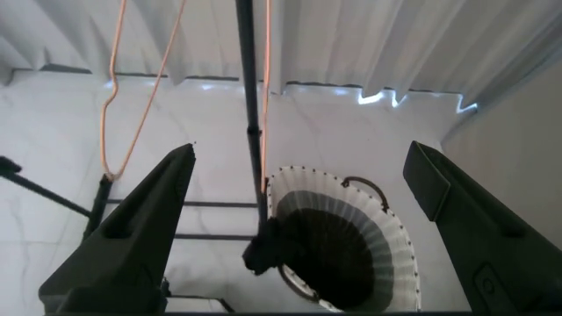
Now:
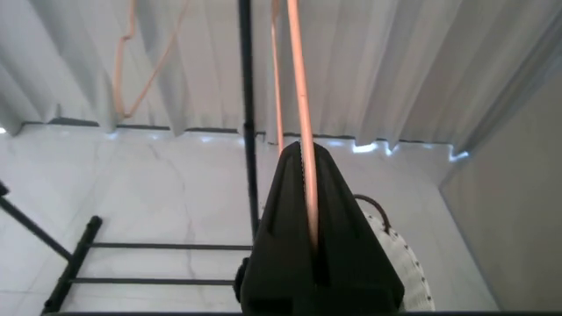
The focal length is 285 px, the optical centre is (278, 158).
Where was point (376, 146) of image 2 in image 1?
[383, 95]
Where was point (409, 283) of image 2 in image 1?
[400, 256]
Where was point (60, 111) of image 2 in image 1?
[49, 58]
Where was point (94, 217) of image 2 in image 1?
[105, 174]
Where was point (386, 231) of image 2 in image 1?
[384, 210]
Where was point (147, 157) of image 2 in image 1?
[147, 109]
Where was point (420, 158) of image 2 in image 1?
[426, 110]
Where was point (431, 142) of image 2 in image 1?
[441, 92]
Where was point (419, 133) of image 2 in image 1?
[429, 83]
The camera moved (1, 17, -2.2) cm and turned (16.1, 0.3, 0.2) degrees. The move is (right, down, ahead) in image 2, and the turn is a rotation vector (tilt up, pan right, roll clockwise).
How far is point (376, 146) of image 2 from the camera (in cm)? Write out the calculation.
Same point in image 1: (383, 95)
Lens distortion: small
With the camera's turn undone = (383, 95) rotated by (-16.1, -0.3, -0.2) degrees = (379, 176)
Parallax in y = 176 - 146 = 30 px
Pixels from centre = 176 - 158 = 18 px
Depth = (focal length * move down - pixels from centre * move ahead) / parallax = (285 * 17 - 18 * (-2.2)) / 30 = (4845 - (-39.6)) / 30 = 4884.6 / 30 = 162.8 cm
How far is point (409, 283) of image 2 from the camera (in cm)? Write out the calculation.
Same point in image 1: (400, 256)
Lens distortion: small
With the camera's turn undone = (400, 256) rotated by (-16.1, -0.3, -0.2) degrees = (418, 357)
Parallax in y = 357 - 283 = 74 px
Pixels from centre = 357 - 158 = 199 px
Depth = (focal length * move down - pixels from centre * move ahead) / parallax = (285 * 17 - 199 * (-2.2)) / 74 = (4845 - (-437.8)) / 74 = 5282.8 / 74 = 71.4 cm
